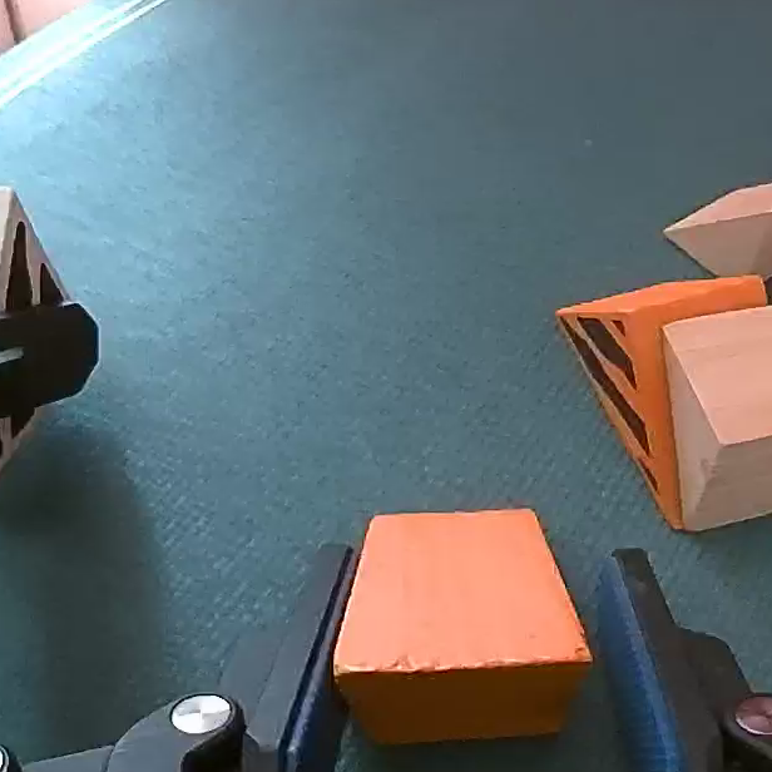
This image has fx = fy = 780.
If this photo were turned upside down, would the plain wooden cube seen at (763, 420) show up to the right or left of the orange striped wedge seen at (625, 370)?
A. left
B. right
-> A
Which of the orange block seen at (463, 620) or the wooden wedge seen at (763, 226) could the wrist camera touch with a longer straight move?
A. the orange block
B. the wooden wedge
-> B
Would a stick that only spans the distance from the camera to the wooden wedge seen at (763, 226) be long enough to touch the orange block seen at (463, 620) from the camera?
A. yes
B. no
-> A
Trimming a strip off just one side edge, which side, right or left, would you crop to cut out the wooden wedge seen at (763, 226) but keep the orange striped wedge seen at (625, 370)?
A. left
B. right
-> B
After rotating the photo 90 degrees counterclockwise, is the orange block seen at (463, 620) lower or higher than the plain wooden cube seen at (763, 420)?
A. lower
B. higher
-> A
